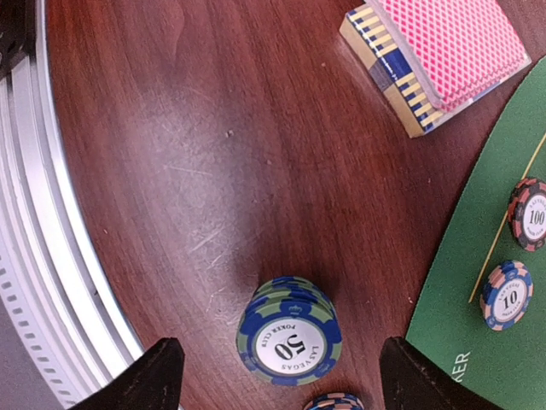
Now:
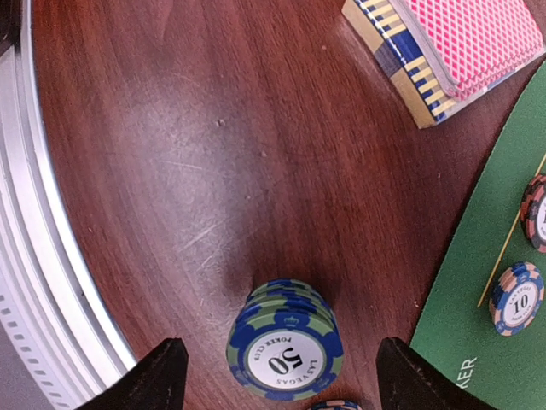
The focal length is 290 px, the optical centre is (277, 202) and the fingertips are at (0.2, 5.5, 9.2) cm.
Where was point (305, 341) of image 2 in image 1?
[307, 328]
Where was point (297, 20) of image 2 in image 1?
[299, 40]
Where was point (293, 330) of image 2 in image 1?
[297, 318]
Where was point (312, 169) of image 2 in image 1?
[313, 175]
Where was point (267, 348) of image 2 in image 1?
[273, 335]
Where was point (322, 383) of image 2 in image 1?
[323, 368]
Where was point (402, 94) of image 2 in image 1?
[394, 107]
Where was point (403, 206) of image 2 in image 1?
[396, 208]
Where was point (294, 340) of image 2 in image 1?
[298, 327]
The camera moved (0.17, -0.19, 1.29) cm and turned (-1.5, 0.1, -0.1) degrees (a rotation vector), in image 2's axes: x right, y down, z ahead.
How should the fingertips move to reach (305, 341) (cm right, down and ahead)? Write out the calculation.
Same point in image 1: (307, 328)
Lens distortion: too large to triangulate
Depth by eye: about 8.6 cm
Right of the camera: about 0.9 cm
Down from the camera: about 4.5 cm
From the fingertips = (right, down, depth) - fingertips = (0.9, 4.5, 8.6) - (0.2, 5.5, 9.2) = (0.7, -1.0, -0.6) cm
Would closing now pinch that exact spot? maybe
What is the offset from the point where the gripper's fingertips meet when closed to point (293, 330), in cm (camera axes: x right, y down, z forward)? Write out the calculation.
Same point in image 1: (297, 318)
Lens distortion: small
Without the rotation = (297, 318) rotated by (1.5, -0.1, 0.1) degrees = (296, 309)
Disparity in y = 309 - 330 = -21 px
Pixels from centre = 309 - 202 = 107 px
Depth = (focal length * move down - pixels from centre * move ahead) / disparity = (290 * (-0.19) - 107 * 1.29) / (-21) = (-55.1 - 138.03) / (-21) = -193.13 / (-21) = 9.2 cm
Right of the camera: about 0.6 cm
Down from the camera: about 4.3 cm
From the fingertips = (right, down, depth) - fingertips = (0.6, 4.3, 9.2) - (0.2, 5.5, 9.2) = (0.4, -1.2, 0.0) cm
Would closing now pinch that exact spot? maybe
